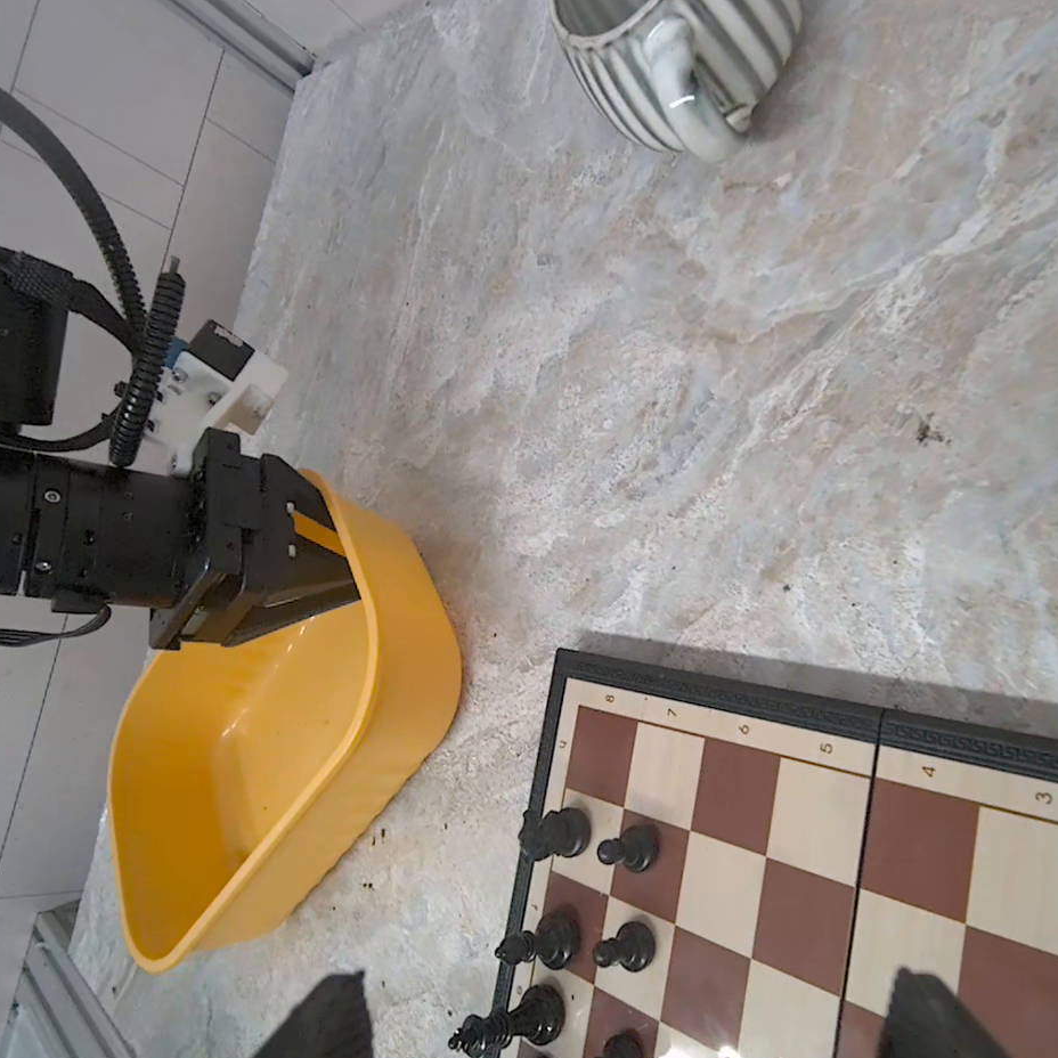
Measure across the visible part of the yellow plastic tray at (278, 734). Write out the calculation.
Physical size ≈ 25.3 cm
Edges: (123, 909), (416, 554)
Apparent size = √((416 − 123)² + (909 − 554)²) = 460 px
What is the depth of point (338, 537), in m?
0.379
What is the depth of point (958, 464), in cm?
25.6
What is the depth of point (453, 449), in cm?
43.2
